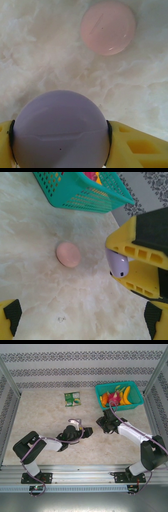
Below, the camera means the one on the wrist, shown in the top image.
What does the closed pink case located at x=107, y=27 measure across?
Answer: around 47 mm
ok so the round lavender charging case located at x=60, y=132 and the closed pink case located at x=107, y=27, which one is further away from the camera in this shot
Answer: the closed pink case
